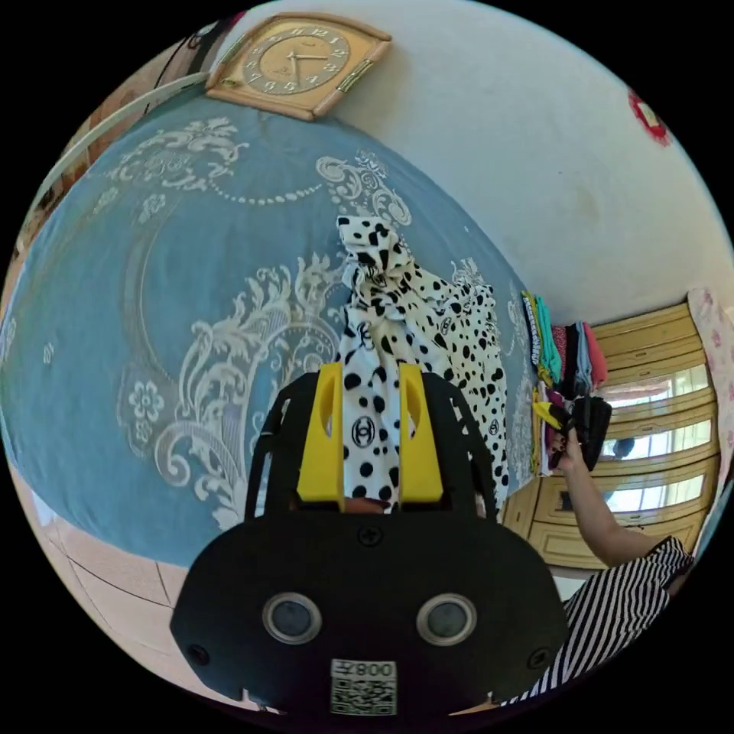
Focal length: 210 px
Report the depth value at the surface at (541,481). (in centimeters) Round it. From where the picture was taken, the surface at (541,481) is about 152 centimeters away.
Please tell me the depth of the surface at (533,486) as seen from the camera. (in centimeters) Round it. The depth of the surface at (533,486) is 157 centimeters.
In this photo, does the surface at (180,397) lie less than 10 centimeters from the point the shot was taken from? Nope
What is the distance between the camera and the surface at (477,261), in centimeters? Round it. Along the camera's viewing axis, the surface at (477,261) is 69 centimeters out.
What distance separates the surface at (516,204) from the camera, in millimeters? Measured from the camera, the surface at (516,204) is 641 millimeters away.
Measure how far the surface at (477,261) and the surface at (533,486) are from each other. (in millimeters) The distance from the surface at (477,261) to the surface at (533,486) is 2143 millimeters.
